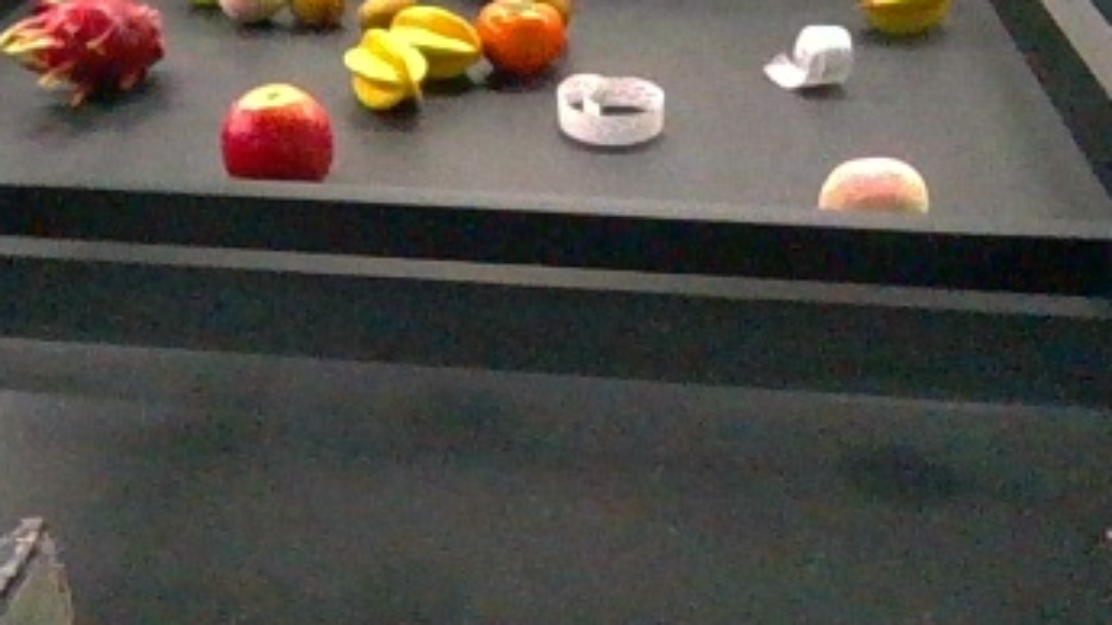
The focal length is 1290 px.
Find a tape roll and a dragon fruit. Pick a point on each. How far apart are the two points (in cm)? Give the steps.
Tape roll: pixel (604, 111), depth ≈ 116.4 cm
Dragon fruit: pixel (95, 40), depth ≈ 120.3 cm
Difference in the image plane ≈ 47.8 cm
Depth difference = 120.3 - 116.4 = 3.9 cm
Straight-line distance = √(difference in the image plane² + depth difference²) = √(47.8² + 3.9²) = 48.0 cm
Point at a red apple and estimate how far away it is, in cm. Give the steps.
Position in the image: (275, 133)
Edges: (224, 133), (330, 133)
Size in pixels = 330 - 224 = 106 px
True size ≈ 8.6 cm
Distance = focal length × true size / size in pixels = 1290 × 8.6 / 106 = 104.7 cm
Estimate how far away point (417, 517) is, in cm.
73.0
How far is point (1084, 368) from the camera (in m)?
0.79
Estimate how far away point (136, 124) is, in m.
1.19
